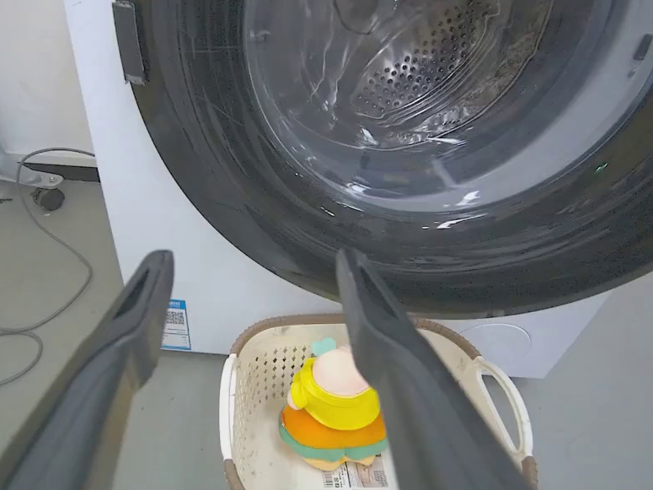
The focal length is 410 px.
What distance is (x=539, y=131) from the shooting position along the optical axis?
43.4 cm

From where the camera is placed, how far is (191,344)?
0.60 metres

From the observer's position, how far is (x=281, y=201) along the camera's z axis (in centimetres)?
42.3

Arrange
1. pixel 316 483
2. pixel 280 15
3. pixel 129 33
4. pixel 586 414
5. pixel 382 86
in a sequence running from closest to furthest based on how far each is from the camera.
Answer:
pixel 129 33
pixel 280 15
pixel 382 86
pixel 316 483
pixel 586 414

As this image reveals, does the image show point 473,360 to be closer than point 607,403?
Yes

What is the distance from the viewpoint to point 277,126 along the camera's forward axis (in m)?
0.42

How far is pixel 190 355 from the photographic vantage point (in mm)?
642

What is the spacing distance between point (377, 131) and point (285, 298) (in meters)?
0.24

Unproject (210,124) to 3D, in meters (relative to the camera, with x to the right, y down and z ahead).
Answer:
(-0.108, -0.112, 0.368)

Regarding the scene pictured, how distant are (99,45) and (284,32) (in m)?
0.17

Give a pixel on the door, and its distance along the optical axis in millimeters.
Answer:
(453, 95), 436 millimeters

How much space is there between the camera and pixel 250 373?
20.52 inches

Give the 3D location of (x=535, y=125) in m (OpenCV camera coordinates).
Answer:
(0.203, -0.118, 0.432)

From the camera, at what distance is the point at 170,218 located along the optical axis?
1.490 feet

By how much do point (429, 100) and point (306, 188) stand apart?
15.4cm

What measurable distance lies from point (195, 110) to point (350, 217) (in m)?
0.19

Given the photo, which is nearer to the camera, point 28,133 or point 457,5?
point 457,5

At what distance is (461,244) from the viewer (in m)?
0.46
